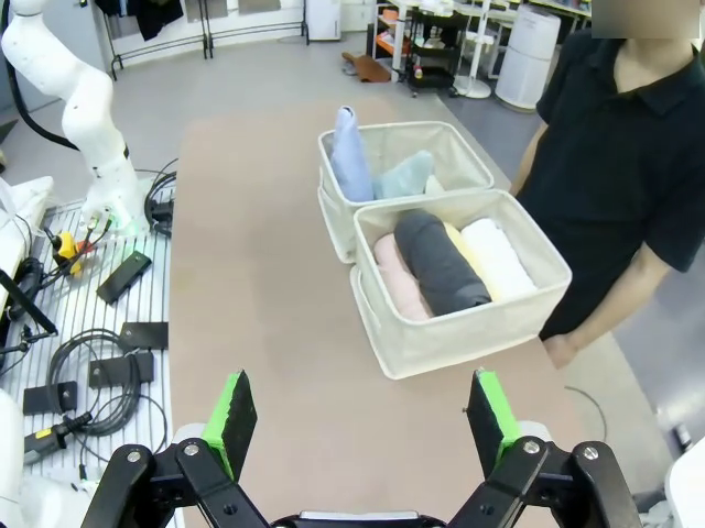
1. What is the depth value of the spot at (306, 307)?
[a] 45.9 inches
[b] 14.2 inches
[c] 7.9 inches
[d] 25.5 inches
d
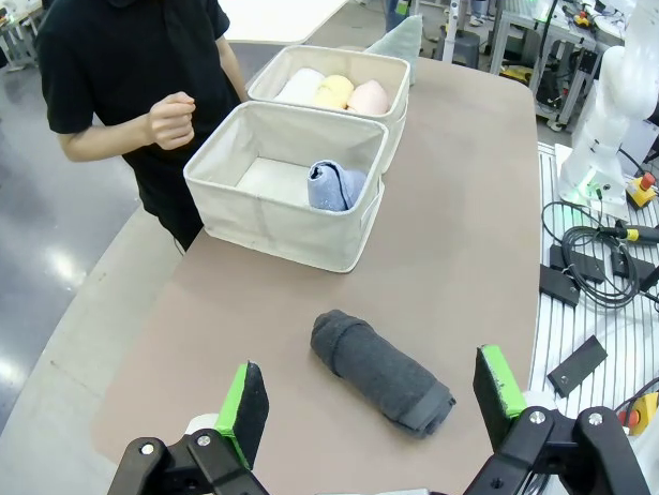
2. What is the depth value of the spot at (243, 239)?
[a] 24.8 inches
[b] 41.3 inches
a
